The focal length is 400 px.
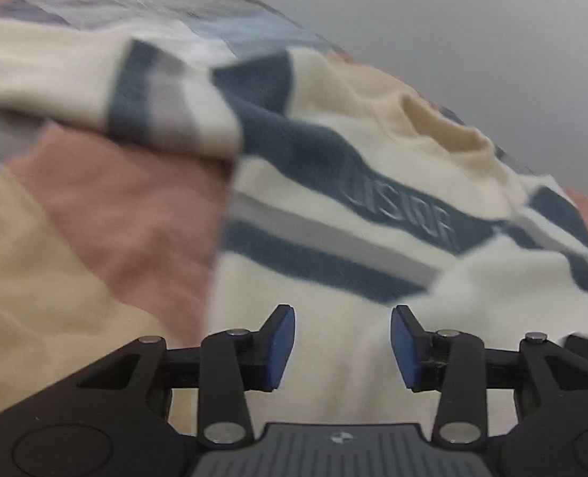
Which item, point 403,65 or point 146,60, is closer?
point 146,60

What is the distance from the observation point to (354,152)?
1.205 feet

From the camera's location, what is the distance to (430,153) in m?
0.489

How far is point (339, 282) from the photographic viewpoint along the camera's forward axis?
24.9 centimetres

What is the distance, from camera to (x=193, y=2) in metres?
0.638

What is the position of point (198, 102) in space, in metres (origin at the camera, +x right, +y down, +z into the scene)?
(-0.083, -0.113, 0.317)

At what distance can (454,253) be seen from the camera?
0.334m

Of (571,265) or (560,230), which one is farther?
(560,230)

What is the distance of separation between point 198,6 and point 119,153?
1.707 feet

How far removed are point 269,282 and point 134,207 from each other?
100 millimetres

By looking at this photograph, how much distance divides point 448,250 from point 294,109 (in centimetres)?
20.1

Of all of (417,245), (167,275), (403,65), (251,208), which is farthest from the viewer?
(403,65)

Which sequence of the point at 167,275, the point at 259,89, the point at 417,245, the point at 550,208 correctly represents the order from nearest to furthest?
1. the point at 167,275
2. the point at 417,245
3. the point at 259,89
4. the point at 550,208

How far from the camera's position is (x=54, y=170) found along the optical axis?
0.724 ft

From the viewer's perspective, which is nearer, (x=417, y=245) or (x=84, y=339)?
(x=84, y=339)

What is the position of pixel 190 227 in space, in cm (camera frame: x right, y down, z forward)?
(-6.7, -0.6, 25.2)

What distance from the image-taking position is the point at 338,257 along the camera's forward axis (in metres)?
0.266

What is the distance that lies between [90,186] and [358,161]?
239mm

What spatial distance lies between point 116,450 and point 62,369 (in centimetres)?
12.0

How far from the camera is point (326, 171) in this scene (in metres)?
0.328

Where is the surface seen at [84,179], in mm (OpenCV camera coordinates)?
(-137, -36, 233)

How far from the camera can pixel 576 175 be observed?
150.8cm
